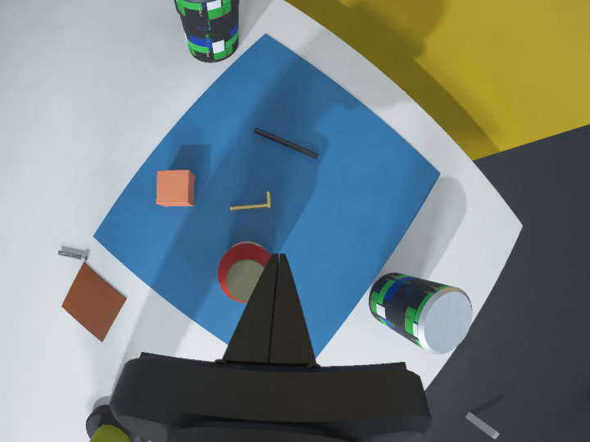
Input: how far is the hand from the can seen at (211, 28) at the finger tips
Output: 251 millimetres
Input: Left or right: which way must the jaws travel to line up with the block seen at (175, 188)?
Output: left
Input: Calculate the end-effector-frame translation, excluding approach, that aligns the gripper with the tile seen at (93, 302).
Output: left by 235 millimetres and down by 125 millimetres
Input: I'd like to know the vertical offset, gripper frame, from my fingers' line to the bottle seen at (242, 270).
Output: down by 23 millimetres
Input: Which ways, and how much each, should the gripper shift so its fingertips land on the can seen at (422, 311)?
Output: right by 120 millimetres, down by 77 millimetres and forward by 23 millimetres
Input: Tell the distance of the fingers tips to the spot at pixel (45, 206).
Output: 334 millimetres
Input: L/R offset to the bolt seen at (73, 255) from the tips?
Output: left by 258 millimetres
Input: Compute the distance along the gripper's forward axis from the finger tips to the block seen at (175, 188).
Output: 121 millimetres
